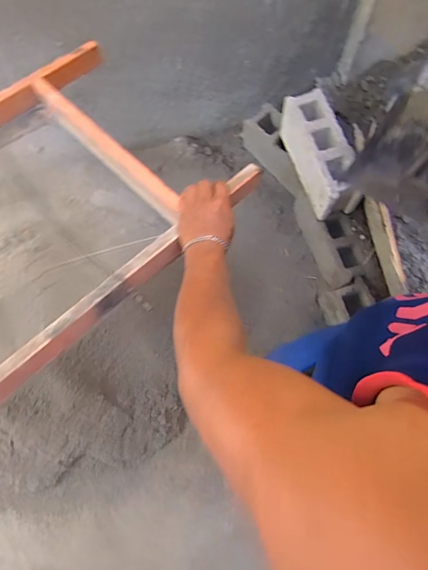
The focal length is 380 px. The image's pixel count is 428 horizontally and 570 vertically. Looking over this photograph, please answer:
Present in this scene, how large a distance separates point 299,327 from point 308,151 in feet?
2.067

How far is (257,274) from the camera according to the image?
4.898ft

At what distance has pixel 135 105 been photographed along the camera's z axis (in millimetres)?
1412

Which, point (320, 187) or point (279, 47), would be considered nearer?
point (320, 187)

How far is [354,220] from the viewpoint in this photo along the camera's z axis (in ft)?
4.374

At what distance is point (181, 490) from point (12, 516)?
1.874 ft

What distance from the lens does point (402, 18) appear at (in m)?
1.294

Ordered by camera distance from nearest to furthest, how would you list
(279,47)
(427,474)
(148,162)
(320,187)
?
(427,474) → (320,187) → (279,47) → (148,162)

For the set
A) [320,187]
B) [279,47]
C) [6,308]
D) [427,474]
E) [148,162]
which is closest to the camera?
[427,474]

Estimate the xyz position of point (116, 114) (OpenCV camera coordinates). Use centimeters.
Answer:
(-36.9, -64.6, 142.2)

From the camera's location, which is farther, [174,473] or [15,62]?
[174,473]

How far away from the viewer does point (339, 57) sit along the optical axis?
1.430m

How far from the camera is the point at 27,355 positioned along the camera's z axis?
523 millimetres

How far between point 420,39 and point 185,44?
87.3 centimetres

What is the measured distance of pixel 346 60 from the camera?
143.4 centimetres

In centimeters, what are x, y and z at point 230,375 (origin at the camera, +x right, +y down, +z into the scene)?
(1.3, 6.9, 28.6)

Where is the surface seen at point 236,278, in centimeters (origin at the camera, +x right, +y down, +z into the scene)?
(8.9, -2.4, 148.7)

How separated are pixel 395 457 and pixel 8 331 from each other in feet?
3.496

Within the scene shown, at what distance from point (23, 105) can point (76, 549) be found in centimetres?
133.4

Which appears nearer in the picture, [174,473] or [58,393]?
[58,393]

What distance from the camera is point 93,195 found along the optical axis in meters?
1.577

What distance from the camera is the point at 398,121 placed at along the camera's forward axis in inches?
27.19

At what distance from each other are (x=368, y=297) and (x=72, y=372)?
965 mm
